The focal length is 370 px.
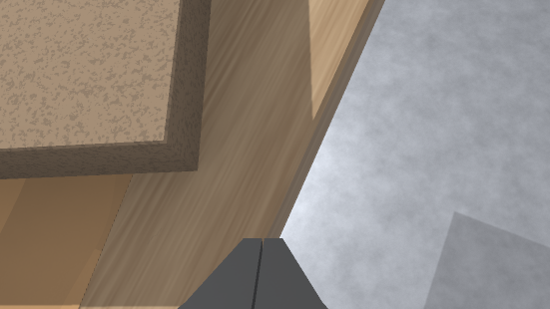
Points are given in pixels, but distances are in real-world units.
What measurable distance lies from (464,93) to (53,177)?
102.6 centimetres

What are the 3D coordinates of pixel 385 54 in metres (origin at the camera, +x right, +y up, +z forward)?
(0.316, 0.286, 1.051)

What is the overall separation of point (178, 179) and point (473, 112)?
98.5 cm

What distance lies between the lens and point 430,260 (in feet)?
2.774

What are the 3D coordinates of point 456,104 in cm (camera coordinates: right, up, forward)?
(48.1, 13.3, 96.8)

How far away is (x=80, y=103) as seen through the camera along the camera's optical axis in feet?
0.433

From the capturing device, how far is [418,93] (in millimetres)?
995

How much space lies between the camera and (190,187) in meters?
0.149

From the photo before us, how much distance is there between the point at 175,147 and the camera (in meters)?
0.129

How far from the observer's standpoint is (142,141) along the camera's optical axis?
123 mm

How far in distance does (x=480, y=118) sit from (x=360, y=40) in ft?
3.003

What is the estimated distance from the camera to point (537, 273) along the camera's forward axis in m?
0.802

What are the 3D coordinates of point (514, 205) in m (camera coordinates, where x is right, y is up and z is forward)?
(0.568, -0.122, 0.859)

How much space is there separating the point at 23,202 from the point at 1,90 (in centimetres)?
4.7

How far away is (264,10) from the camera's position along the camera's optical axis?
0.572 ft

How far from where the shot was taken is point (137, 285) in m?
0.139

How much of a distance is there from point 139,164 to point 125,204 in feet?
0.064
